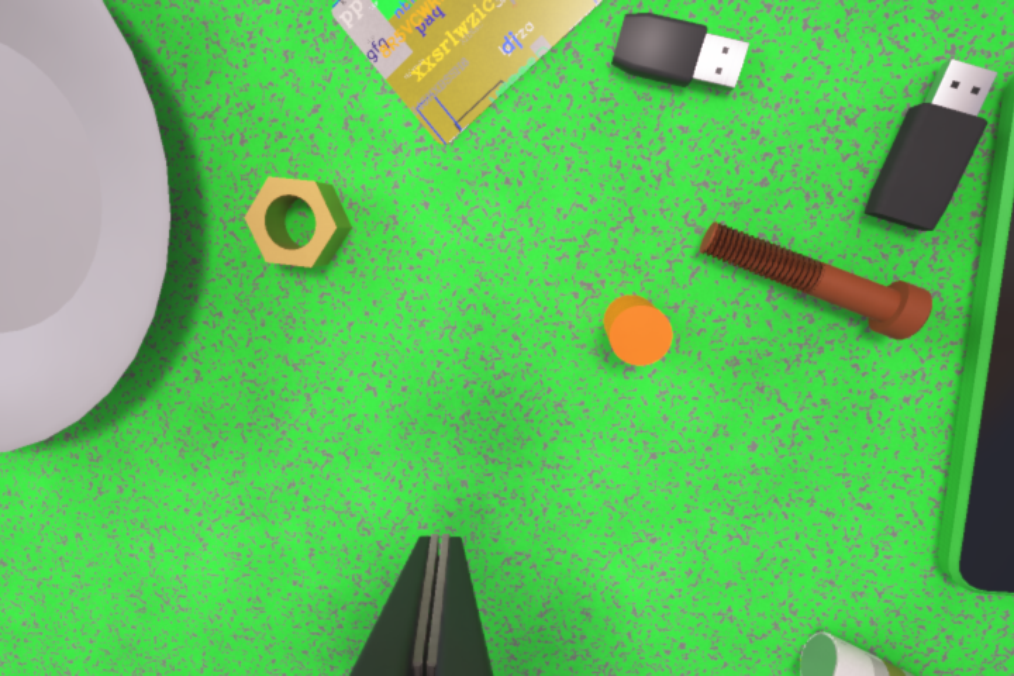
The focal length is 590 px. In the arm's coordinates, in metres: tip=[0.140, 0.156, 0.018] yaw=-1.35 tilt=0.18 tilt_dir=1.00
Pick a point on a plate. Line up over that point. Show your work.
Plate: pixel (13, 218)
Where the gripper would land: (478, 452)
Offset right in the picture: about -0.162 m
Offset up in the picture: about 0.075 m
Picture right, in the arm's axes = (cos(yaw), sin(yaw)) = (cos(-1.35), sin(-1.35)) = (0.219, -0.976)
Picture up, in the arm's axes = (-sin(yaw), cos(yaw)) = (0.976, 0.219)
Move = offset right * picture right + offset up * picture up = -0.162 * (0.219, -0.976) + 0.075 * (0.976, 0.219) = (0.038, 0.175) m
Target = tip + move = (0.140, 0.156) + (0.038, 0.175) = (0.178, 0.331) m
Length of the move = sqrt(0.038^2 + 0.175^2) = 0.179 m
Lined up to begin with (within 0.02 m)? 0.179 >= 0.02, so no
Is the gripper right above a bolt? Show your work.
Bolt: pixel (824, 280)
Where the gripper would land: (478, 452)
Offset right in the picture: about 0.097 m
Offset up in the picture: about 0.061 m
Picture right, in the arm's axes = (cos(yaw), sin(yaw)) = (cos(-1.35), sin(-1.35)) = (0.219, -0.976)
Picture up, in the arm's axes = (-sin(yaw), cos(yaw)) = (0.976, 0.219)
Move = offset right * picture right + offset up * picture up = 0.097 * (0.219, -0.976) + 0.061 * (0.976, 0.219) = (0.081, -0.081) m
Target = tip + move = (0.140, 0.156) + (0.081, -0.081) = (0.221, 0.075) m
Length of the move = sqrt(0.081^2 + (-0.081)^2) = 0.115 m
Lined up (within 0.02 m)? 0.115 >= 0.02, so no
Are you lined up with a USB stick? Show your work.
USB stick: pixel (933, 148)
Where the gripper would land: (478, 452)
Offset right in the picture: about 0.121 m
Offset up in the picture: about 0.096 m
Picture right, in the arm's axes = (cos(yaw), sin(yaw)) = (cos(-1.35), sin(-1.35)) = (0.219, -0.976)
Picture up, in the arm's axes = (-sin(yaw), cos(yaw)) = (0.976, 0.219)
Move = offset right * picture right + offset up * picture up = 0.121 * (0.219, -0.976) + 0.096 * (0.976, 0.219) = (0.120, -0.097) m
Target = tip + move = (0.140, 0.156) + (0.120, -0.097) = (0.260, 0.059) m
Length of the move = sqrt(0.120^2 + (-0.097)^2) = 0.154 m
Lined up (within 0.02 m)? 0.154 >= 0.02, so no
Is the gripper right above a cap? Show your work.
Cap: pixel (637, 330)
Where the gripper would land: (478, 452)
Offset right in the picture: about 0.046 m
Offset up in the picture: about 0.048 m
Picture right, in the arm's axes = (cos(yaw), sin(yaw)) = (cos(-1.35), sin(-1.35)) = (0.219, -0.976)
Picture up, in the arm's axes = (-sin(yaw), cos(yaw)) = (0.976, 0.219)
Move = offset right * picture right + offset up * picture up = 0.046 * (0.219, -0.976) + 0.048 * (0.976, 0.219) = (0.057, -0.034) m
Target = tip + move = (0.140, 0.156) + (0.057, -0.034) = (0.197, 0.122) m
Length of the move = sqrt(0.057^2 + (-0.034)^2) = 0.066 m
Lined up (within 0.02 m)? 0.066 >= 0.02, so no
